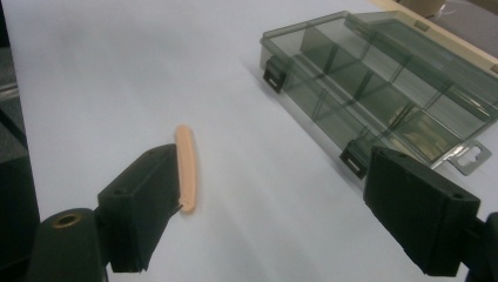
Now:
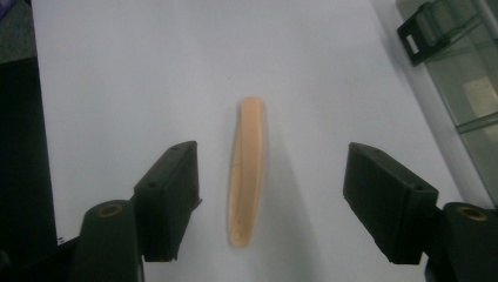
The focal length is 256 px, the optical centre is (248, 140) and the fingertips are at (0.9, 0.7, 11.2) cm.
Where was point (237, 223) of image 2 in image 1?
[184, 196]
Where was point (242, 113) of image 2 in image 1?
[176, 133]
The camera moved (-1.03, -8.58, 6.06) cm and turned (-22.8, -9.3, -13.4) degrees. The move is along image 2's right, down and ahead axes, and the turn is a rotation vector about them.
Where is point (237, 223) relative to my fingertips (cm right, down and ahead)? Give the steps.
In image 1: (184, 196)
Lens distortion: small
Corrected for the turn = (184, 196) rotated by (22.8, 9.3, 13.4) degrees = (228, 82)
Disparity in y = 82 − 223 = -141 px
Pixels from centre = 82 − 140 = -58 px
Depth = (focal length × move down − pixels from centre × move ahead) / disparity = (256 × (-8.58) − (-58) × 6.06) / (-141) = (-2196.48 − (-351.48)) / (-141) = -1845 / (-141) = 13.1 cm
Right of the camera = (x − centre x) × depth / focal length = (237 − 248) × 13.1 / 256 = -0.6 cm
Down from the camera = (y − centre y) × depth / focal length = (223 − 140) × 13.1 / 256 = 4.2 cm
Offset = (right, down, depth) − fingertips = (-0.6, 4.2, 13.1) − (0.9, 0.7, 11.2) = (-1.5, 3.5, 1.9) cm
Is that point where the fingertips would close? no
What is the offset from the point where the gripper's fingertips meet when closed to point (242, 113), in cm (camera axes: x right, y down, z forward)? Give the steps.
In image 1: (176, 133)
Lens distortion: small
Corrected for the turn = (176, 133) rotated by (22.8, 9.3, 13.4) degrees = (231, 13)
Disparity in y = 13 − 113 = -100 px
Pixels from centre = 13 − 140 = -127 px
Depth = (focal length × move down − pixels from centre × move ahead) / disparity = (256 × (-8.58) − (-127) × 6.06) / (-100) = (-2196.48 − (-769.62)) / (-100) = -1426.86 / (-100) = 14.3 cm
Right of the camera = (x − centre x) × depth / focal length = (242 − 248) × 14.3 / 256 = -0.3 cm
Down from the camera = (y − centre y) × depth / focal length = (113 − 140) × 14.3 / 256 = -1.5 cm
Offset = (right, down, depth) − fingertips = (-0.3, -1.5, 14.3) − (0.9, 0.7, 11.2) = (-1.2, -2.2, 3.1) cm
Is that point where the fingertips would close? no
